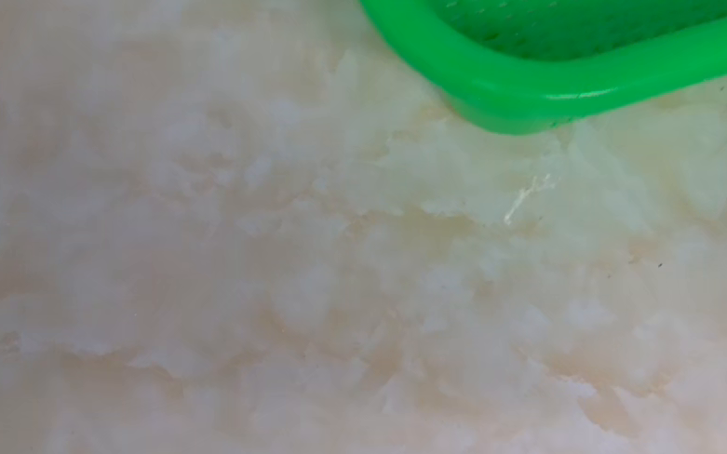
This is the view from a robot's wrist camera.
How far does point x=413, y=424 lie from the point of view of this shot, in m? Around 0.253 m
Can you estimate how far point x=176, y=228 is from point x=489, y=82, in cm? Around 15.5 cm
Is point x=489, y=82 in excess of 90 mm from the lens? Yes
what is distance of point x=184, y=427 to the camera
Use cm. Around 26.3 cm
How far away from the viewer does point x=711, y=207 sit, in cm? Around 26.8 cm
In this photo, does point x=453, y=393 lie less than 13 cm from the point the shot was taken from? No
